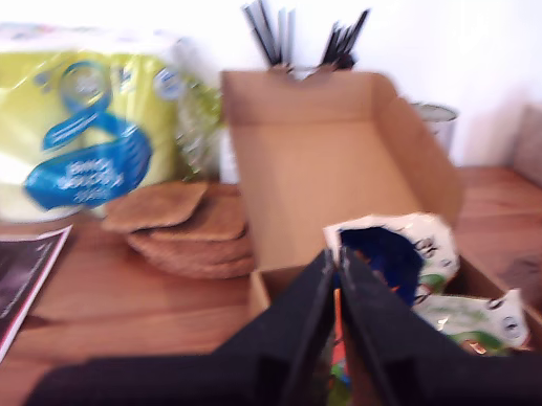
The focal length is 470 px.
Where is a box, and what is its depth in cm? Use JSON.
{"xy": [331, 149], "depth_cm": 53.7}
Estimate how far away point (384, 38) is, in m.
0.74
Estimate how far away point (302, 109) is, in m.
0.56
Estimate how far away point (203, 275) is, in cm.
51.7
